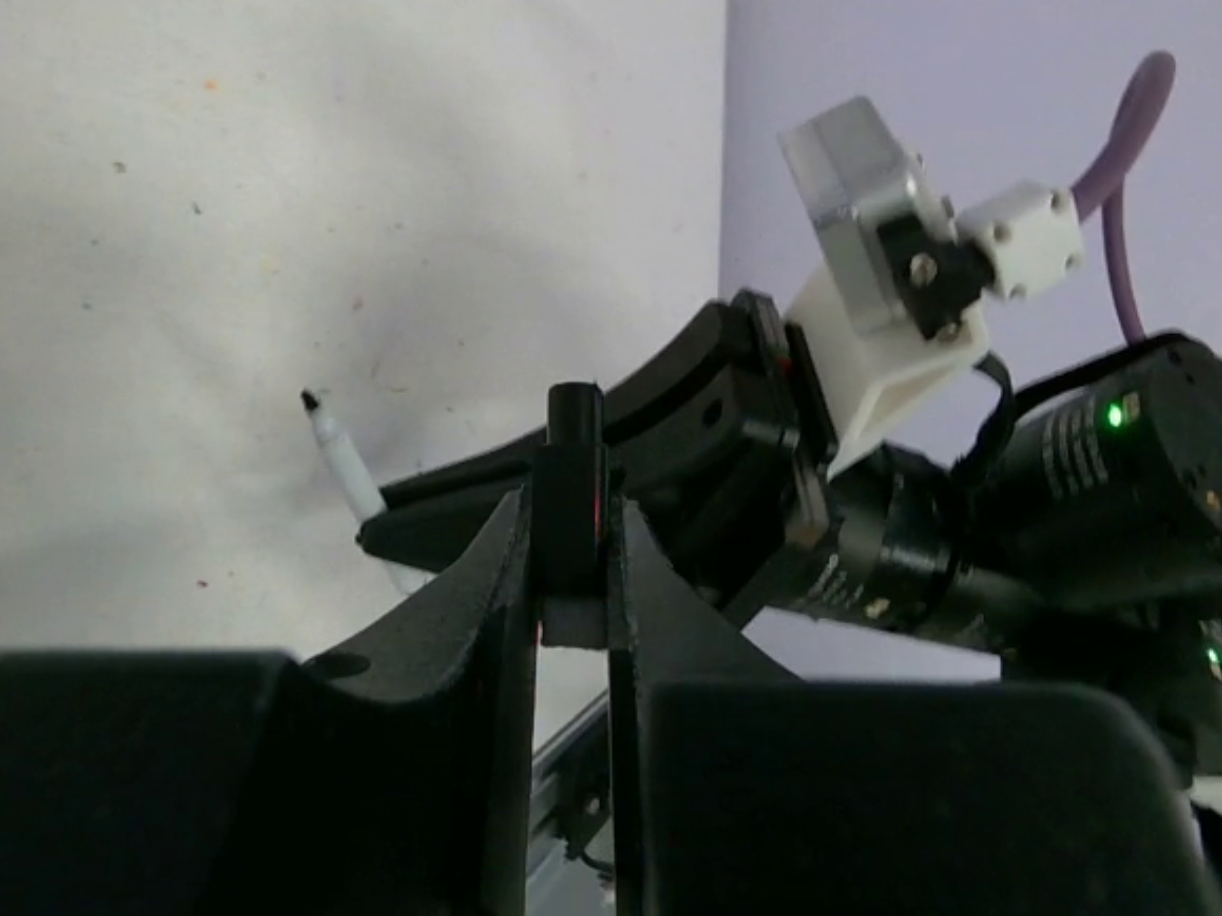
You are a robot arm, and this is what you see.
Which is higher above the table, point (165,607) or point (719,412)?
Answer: point (719,412)
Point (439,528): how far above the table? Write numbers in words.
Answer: eight centimetres
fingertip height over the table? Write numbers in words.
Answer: sixteen centimetres
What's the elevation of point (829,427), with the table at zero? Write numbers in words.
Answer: nineteen centimetres
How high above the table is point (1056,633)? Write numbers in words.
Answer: twenty-five centimetres
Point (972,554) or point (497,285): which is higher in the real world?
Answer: point (972,554)
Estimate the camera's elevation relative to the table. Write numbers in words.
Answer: twenty-two centimetres
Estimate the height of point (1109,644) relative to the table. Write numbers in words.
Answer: twenty-six centimetres
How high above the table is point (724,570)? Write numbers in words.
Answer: sixteen centimetres
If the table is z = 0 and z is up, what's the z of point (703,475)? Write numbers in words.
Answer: sixteen centimetres
